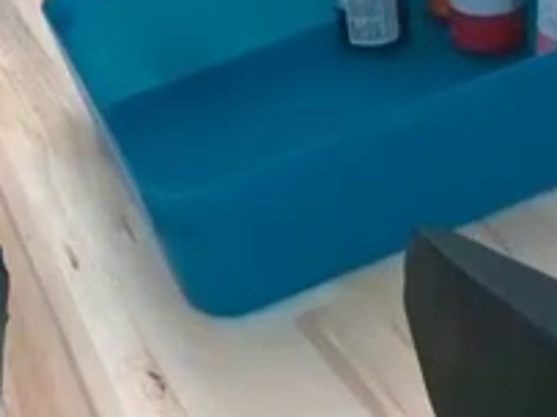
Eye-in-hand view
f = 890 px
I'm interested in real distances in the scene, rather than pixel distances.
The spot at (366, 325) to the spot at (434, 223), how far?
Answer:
4.8 cm
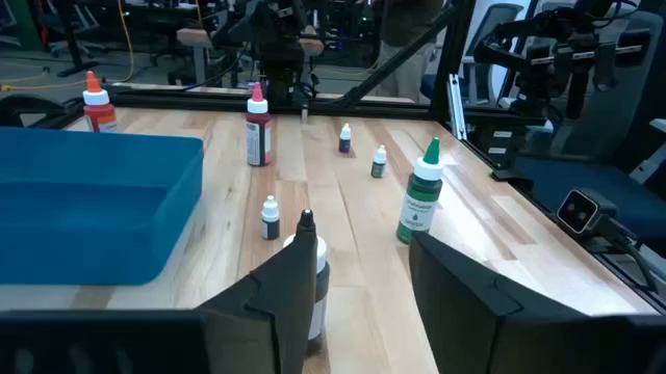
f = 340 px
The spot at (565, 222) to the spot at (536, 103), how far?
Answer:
48.0 cm
